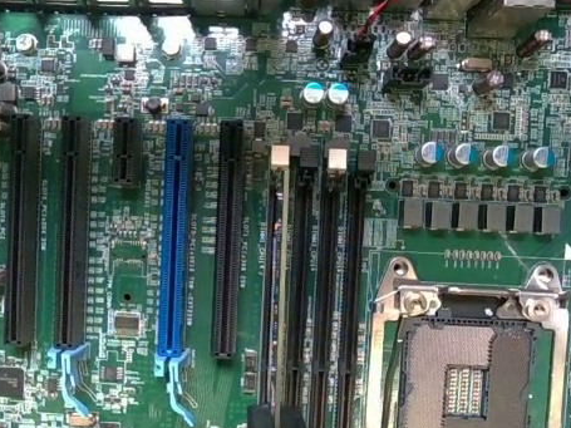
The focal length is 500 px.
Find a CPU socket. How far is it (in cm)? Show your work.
Position in the image: (464, 370)
Endpoints: (365, 376), (567, 385)
Span in the image = sqrt((567 - 365)^2 + (385 - 376)^2) = 202 px
True span ≈ 7.9 cm
Distance from the camera = focal length * true span / span in the image = 500 * 7.9 / 202 = 19.6 cm
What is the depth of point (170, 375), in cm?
18.4
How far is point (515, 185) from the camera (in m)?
0.19
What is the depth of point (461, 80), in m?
0.19
